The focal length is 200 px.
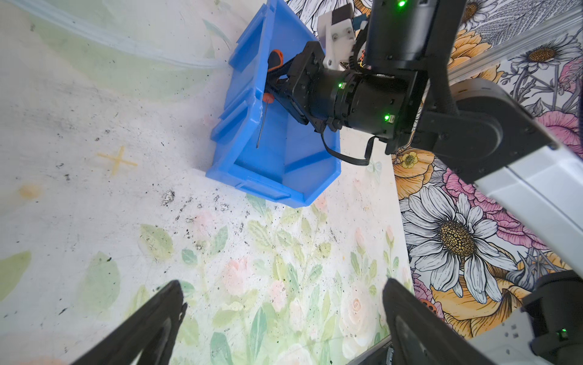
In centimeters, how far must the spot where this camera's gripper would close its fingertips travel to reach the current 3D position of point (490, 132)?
18.5

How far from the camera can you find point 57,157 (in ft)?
0.601

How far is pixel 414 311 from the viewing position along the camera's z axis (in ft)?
0.246

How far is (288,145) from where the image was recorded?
38.4cm

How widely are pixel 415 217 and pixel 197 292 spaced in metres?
0.773

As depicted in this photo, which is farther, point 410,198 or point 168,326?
point 410,198

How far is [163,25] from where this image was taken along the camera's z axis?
0.279 metres

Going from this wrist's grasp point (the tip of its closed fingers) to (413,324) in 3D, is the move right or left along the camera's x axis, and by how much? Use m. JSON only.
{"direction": "right", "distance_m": 0.049}

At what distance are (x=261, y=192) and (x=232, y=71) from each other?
0.662 ft

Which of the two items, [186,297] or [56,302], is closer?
[56,302]

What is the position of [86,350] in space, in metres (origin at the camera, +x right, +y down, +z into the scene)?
(-0.165, 0.135, 0.170)

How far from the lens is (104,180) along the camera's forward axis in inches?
7.94

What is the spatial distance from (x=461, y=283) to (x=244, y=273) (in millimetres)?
716

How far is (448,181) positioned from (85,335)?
2.948ft

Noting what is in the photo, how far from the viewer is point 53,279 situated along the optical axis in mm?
166

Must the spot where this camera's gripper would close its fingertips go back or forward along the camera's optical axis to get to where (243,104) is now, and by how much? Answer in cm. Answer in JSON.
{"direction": "forward", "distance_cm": 11.8}

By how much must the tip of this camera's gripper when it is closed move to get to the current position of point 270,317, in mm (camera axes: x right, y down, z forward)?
(-19, 136, 196)

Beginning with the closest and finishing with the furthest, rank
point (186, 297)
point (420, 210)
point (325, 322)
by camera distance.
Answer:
point (186, 297)
point (325, 322)
point (420, 210)

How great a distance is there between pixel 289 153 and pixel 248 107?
0.173 m

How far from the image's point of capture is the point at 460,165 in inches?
7.23

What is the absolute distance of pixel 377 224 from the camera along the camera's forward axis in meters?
0.578

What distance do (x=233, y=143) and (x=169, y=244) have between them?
0.128 metres

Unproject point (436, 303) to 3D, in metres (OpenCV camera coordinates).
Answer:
(0.493, 0.386, 0.662)

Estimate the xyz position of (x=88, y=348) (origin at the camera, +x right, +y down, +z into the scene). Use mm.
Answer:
(-164, 135, 171)

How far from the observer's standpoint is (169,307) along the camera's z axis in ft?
0.273

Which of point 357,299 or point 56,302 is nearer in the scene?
point 56,302

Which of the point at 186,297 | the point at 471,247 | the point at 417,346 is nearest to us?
the point at 417,346
